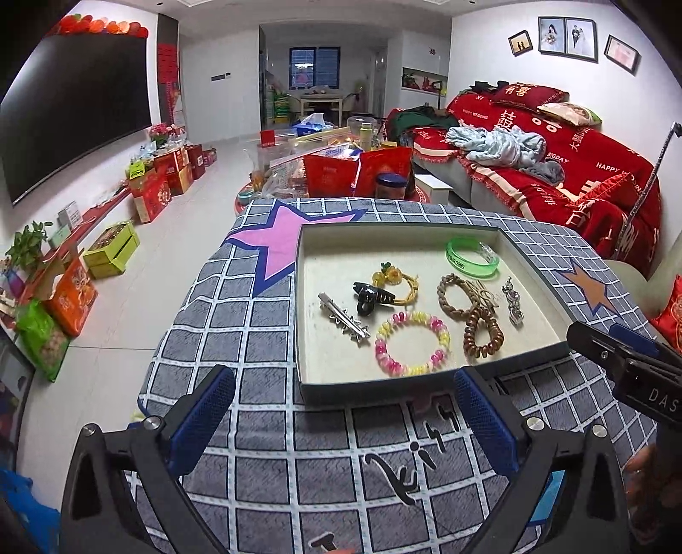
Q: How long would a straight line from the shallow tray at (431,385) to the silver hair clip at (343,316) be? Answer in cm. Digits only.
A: 10.0
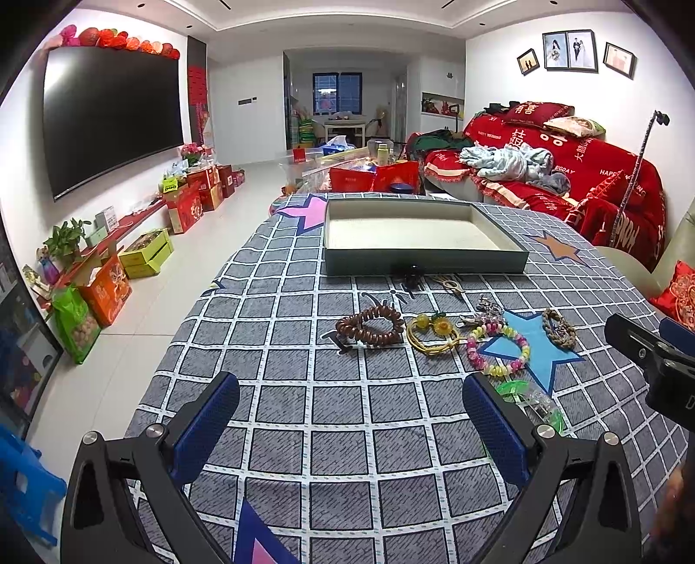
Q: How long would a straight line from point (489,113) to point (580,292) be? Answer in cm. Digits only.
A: 299.8
